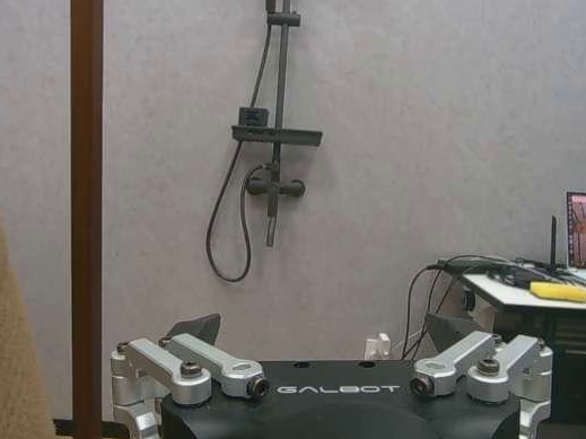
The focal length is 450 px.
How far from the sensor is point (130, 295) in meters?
1.56

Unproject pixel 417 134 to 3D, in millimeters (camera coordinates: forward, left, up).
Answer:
(1486, -417, 284)

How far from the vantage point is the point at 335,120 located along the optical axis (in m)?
1.49

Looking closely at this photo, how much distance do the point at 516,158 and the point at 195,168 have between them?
1.08m

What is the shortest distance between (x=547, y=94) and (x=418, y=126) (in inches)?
17.45

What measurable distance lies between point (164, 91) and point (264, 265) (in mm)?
673

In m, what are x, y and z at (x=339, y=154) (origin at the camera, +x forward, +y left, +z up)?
(1.497, -0.156, 0.220)

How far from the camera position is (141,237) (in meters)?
1.54

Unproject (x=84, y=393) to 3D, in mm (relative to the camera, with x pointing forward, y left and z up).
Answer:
(805, 377, -314)

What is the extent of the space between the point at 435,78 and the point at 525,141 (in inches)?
14.76

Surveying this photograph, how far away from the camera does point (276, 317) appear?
1565 mm

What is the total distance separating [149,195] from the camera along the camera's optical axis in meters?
1.52

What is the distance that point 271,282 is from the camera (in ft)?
5.09

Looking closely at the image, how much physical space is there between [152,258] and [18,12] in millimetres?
919

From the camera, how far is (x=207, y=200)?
152.1cm

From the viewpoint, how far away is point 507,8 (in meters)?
1.43

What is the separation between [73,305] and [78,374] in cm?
12.9

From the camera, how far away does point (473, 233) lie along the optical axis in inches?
59.83
